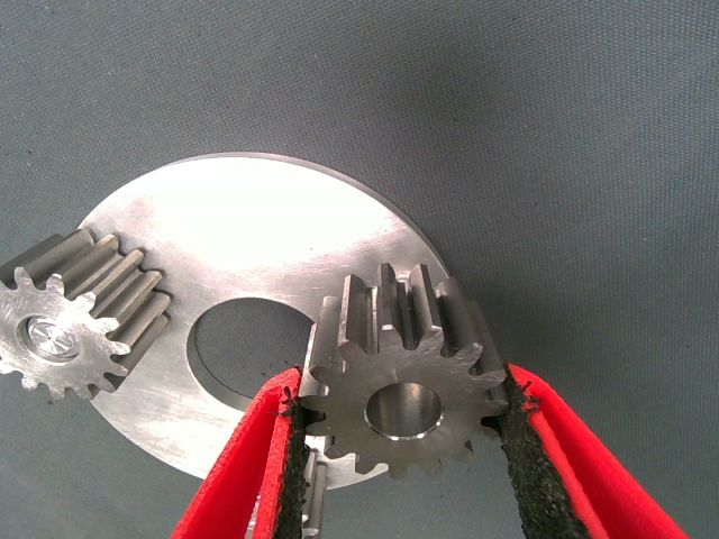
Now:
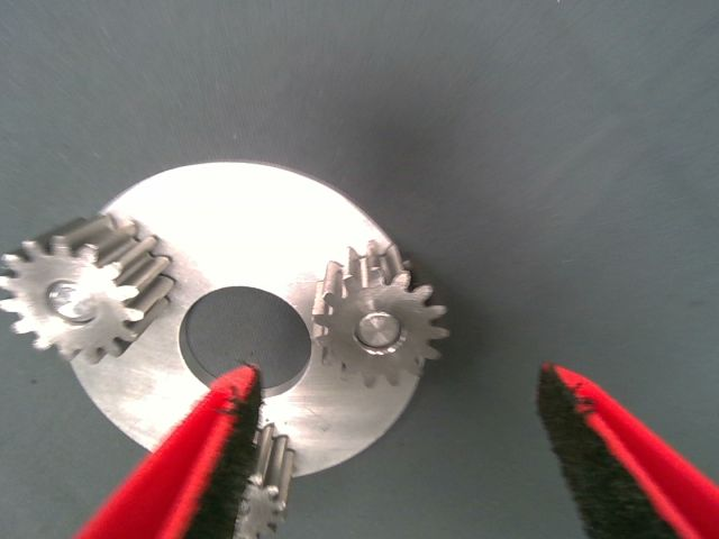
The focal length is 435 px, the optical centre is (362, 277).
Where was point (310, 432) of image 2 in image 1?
hidden
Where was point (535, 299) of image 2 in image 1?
[602, 287]
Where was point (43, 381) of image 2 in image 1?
[58, 402]
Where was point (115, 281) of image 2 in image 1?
[91, 313]
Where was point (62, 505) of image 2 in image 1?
[101, 516]
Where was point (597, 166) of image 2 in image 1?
[688, 114]
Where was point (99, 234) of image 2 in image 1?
[77, 252]
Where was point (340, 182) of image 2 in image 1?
[352, 165]
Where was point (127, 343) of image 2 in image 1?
[120, 377]
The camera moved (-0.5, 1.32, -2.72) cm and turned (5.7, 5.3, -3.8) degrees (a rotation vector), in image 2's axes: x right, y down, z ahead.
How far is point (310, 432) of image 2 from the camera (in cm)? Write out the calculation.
Match in image 1: hidden, so can't triangulate
Estimated depth ≈ 18.3 cm
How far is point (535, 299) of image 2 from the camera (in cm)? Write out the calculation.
Match in image 1: (602, 287)
Lens distortion: small
Without the rotation = (602, 287) rotated by (-5.7, -5.3, 3.8) degrees = (551, 343)
Disparity in y = 343 − 299 = 44 px
Pixels from centre = 343 − 277 = 66 px
Depth = (focal length × move down − pixels from centre × move ahead) / disparity = (435 × 1.32 − 66 × (-2.72)) / 44 = (574.2 − (-179.52)) / 44 = 753.72 / 44 = 17.1 cm
